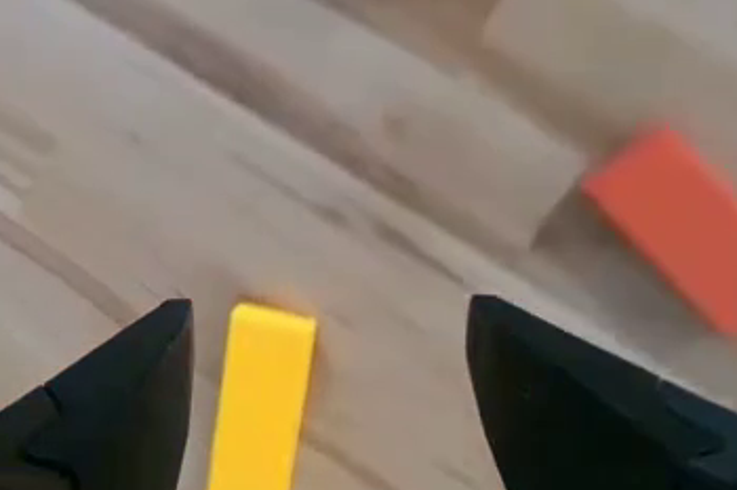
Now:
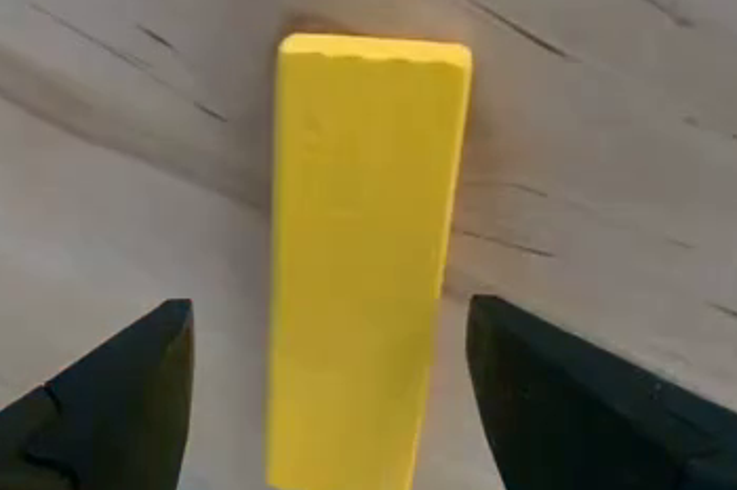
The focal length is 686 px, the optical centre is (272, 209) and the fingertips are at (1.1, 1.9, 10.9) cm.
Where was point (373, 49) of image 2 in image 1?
[270, 318]
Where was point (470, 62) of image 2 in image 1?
[315, 329]
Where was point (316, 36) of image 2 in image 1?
[247, 308]
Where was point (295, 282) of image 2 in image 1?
[226, 421]
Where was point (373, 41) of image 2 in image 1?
[273, 313]
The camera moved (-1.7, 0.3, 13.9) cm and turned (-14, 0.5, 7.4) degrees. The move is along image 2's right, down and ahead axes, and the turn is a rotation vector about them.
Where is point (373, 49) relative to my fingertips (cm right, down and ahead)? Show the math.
Same point in image 1: (270, 318)
Lens distortion: small
Corrected for the turn = (270, 318) rotated by (14, -0.5, -7.4) degrees = (267, 150)
Parallax in x = 267 − 373 = -106 px
Pixels from centre = 267 − 272 = -5 px
Depth = (focal length × move right − pixels from centre × move ahead) ÷ parallax = (686 × (-1.7) − (-5) × 13.9) ÷ (-106) = (-1166.2 − (-69.5)) ÷ (-106) = -1096.7 ÷ (-106) = 10.3 cm
Right of the camera = (x − centre x) × depth ÷ focal length = (373 − 272) × 10.3 ÷ 686 = 1.5 cm
Down from the camera = (y − centre y) × depth ÷ focal length = (49 − 209) × 10.3 ÷ 686 = -2.4 cm
From the fingertips = (right, down, depth) − fingertips = (1.5, -2.4, 10.3) − (1.1, 1.9, 10.9) = (0.4, -4.3, -0.6) cm
Between the fingers? no
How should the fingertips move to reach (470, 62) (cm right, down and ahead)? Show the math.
Same point in image 1: (315, 329)
Lens distortion: small
Corrected for the turn = (315, 329) rotated by (14, -0.5, -7.4) degrees = (313, 154)
Parallax in x = 313 − 470 = -157 px
Pixels from centre = 313 − 272 = 41 px
Depth = (focal length × move right − pixels from centre × move ahead) ÷ parallax = (686 × (-1.7) − 41 × 13.9) ÷ (-157) = (-1166.2 − 569.9) ÷ (-157) = -1736.1 ÷ (-157) = 11.1 cm
Right of the camera = (x − centre x) × depth ÷ focal length = (470 − 272) × 11.1 ÷ 686 = 3.2 cm
Down from the camera = (y − centre y) × depth ÷ focal length = (62 − 209) × 11.1 ÷ 686 = -2.4 cm
From the fingertips = (right, down, depth) − fingertips = (3.2, -2.4, 11.1) − (1.1, 1.9, 10.9) = (2.1, -4.3, 0.2) cm
Between the fingers? no
